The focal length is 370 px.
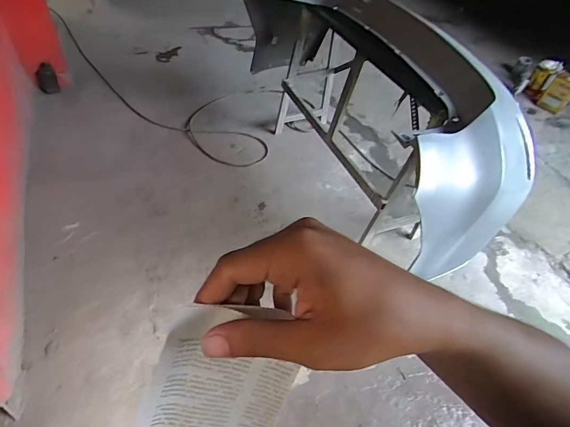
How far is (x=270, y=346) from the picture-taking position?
0.203 metres

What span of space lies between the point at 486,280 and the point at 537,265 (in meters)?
0.207

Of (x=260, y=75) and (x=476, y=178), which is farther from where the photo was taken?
(x=260, y=75)

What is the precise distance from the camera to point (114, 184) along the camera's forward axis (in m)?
2.251

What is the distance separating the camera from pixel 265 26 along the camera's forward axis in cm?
207.8

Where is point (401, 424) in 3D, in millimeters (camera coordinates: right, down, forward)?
(440, 813, 1445)

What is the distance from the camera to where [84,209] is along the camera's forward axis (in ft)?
6.811

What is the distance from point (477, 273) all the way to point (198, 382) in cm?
179.6

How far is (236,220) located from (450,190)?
1230 millimetres

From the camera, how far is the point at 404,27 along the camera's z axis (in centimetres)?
141.1

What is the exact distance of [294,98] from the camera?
84.89 inches

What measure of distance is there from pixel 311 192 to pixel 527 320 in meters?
1.115

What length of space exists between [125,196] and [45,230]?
486 millimetres

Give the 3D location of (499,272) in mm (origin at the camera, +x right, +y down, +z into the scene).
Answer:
(941, 264, 1736)

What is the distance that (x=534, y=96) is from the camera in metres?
2.097

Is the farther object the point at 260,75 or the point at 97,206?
the point at 260,75

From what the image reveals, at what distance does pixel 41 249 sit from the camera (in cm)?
180.5

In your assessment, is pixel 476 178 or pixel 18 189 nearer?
pixel 476 178

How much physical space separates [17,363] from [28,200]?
95.5 cm

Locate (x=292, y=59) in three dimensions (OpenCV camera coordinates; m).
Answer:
(0.031, -0.850, 2.119)

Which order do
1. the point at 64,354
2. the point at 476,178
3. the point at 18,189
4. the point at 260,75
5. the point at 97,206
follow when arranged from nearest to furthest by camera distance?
1. the point at 476,178
2. the point at 64,354
3. the point at 18,189
4. the point at 97,206
5. the point at 260,75

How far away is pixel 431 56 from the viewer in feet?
4.304

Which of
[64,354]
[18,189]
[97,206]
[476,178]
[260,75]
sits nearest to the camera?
[476,178]
